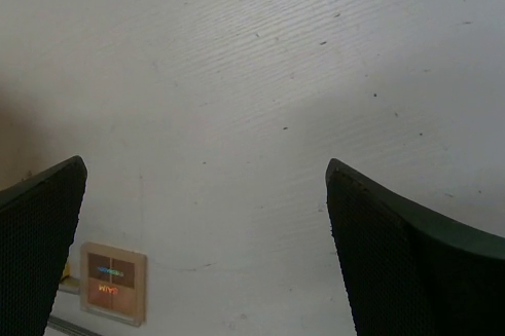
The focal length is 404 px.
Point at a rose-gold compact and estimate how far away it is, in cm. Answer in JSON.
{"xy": [112, 282], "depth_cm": 38.1}
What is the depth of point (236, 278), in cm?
34.0
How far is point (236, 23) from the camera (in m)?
0.323
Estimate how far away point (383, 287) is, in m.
0.097
